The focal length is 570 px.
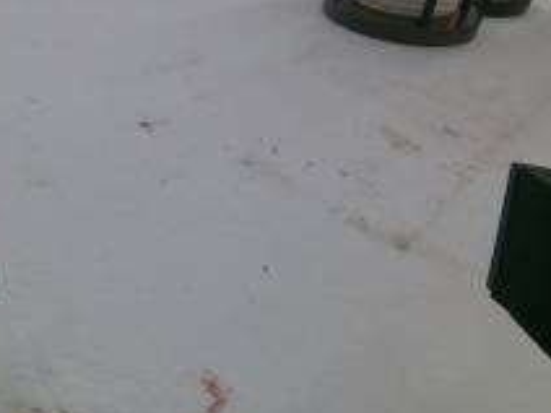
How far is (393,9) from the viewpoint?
382mm

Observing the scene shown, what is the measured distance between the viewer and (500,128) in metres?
0.30

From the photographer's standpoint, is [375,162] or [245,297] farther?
[375,162]

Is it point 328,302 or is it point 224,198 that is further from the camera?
point 224,198

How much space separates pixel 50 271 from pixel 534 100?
0.28 meters

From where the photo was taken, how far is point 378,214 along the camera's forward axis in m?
0.22

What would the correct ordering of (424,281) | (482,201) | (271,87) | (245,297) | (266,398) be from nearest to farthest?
(266,398) < (245,297) < (424,281) < (482,201) < (271,87)

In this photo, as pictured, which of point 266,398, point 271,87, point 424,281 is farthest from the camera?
point 271,87

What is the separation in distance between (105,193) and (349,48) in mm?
212

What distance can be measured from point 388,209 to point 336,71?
0.13m

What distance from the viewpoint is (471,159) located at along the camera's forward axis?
0.884 ft

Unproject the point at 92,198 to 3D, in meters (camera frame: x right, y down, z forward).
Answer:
(-0.068, -0.003, 0.202)

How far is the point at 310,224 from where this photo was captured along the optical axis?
211mm

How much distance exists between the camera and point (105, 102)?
26.0 centimetres

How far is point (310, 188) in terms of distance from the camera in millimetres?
230

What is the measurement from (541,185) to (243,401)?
0.297 feet

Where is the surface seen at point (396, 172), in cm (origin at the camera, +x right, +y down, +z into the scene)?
(5.0, -1.5, 25.0)

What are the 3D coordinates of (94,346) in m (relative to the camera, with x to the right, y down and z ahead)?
(-0.050, 0.039, 0.151)

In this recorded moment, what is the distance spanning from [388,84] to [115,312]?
219mm

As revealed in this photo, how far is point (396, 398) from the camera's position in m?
0.16

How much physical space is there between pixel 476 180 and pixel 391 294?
0.09 metres

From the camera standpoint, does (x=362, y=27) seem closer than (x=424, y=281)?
No

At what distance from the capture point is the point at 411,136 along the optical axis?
277mm
